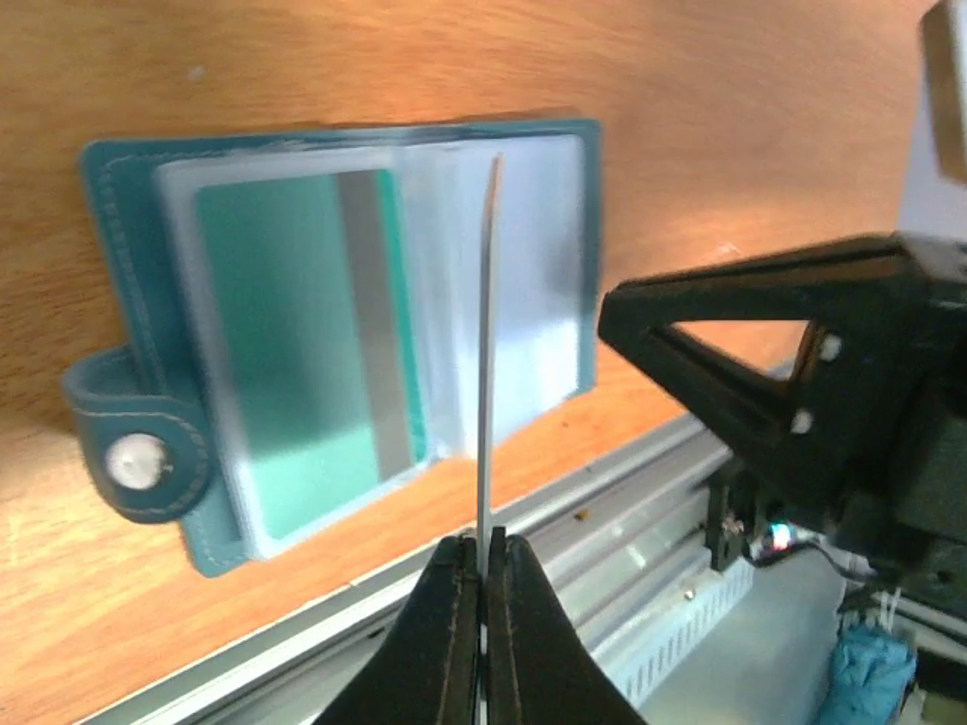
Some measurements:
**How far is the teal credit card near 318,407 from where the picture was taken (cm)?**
Its depth is about 14.9 centimeters.

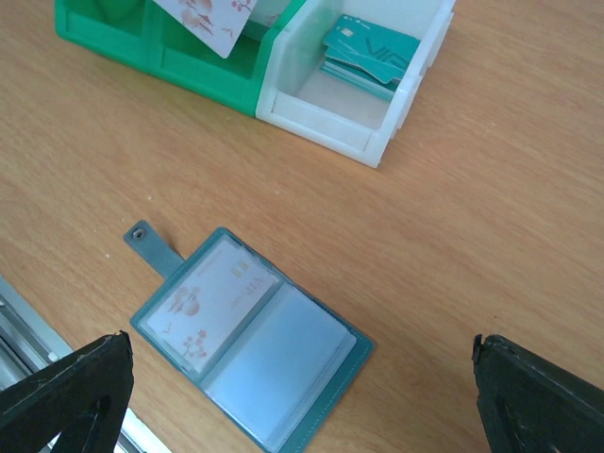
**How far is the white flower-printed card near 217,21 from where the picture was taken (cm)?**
Its depth is about 24.1 centimeters.

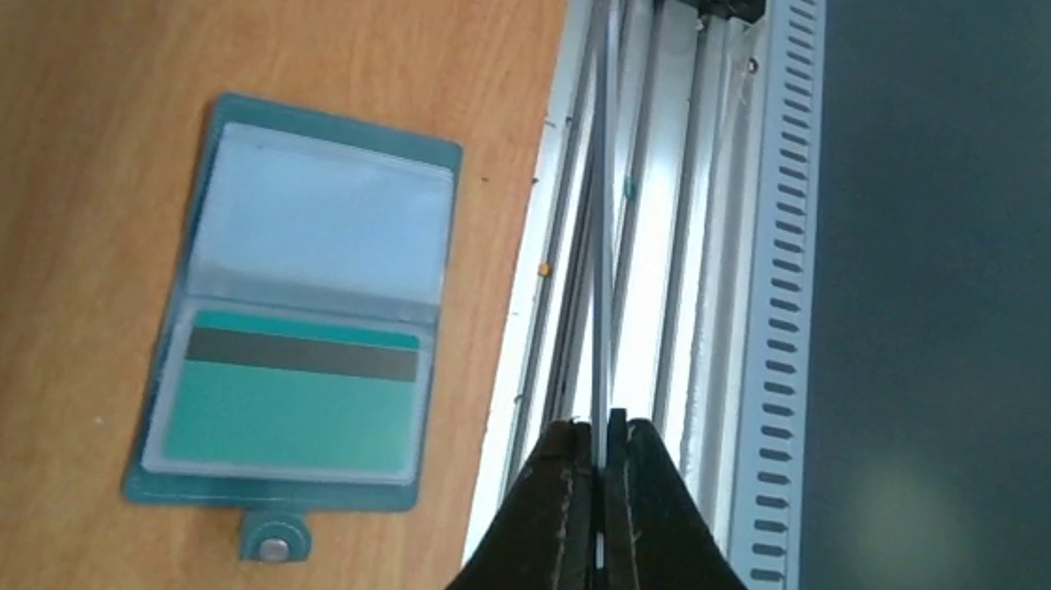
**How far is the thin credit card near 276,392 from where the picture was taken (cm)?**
Its depth is about 27.7 centimeters.

